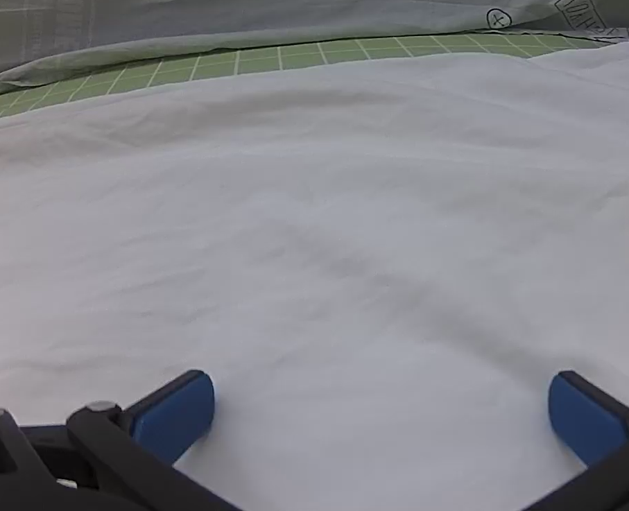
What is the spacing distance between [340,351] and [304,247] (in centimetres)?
4.9

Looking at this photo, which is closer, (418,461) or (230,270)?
(418,461)

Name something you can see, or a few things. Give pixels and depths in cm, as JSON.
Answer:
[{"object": "white garment", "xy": [376, 221], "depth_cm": 19.8}]

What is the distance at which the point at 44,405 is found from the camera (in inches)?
5.66

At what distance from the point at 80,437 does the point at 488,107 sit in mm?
252

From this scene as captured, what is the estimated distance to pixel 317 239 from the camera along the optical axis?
0.195 m

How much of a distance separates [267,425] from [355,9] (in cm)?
45.0

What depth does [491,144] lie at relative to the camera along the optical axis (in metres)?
0.238

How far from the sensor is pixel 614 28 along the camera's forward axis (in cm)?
47.5

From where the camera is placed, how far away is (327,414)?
0.144 m

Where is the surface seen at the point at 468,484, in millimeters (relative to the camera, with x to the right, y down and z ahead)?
(39, 61, 123)

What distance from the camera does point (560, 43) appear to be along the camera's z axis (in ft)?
1.502

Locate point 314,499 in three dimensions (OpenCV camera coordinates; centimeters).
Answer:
(-0.2, 6.3, 12.4)

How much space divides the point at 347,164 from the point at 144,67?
31.6 centimetres

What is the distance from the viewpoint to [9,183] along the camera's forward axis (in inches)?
9.70

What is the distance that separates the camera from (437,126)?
252 millimetres

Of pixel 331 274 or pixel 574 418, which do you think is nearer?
pixel 574 418

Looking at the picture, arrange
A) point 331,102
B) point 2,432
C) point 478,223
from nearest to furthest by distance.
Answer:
point 2,432 < point 478,223 < point 331,102
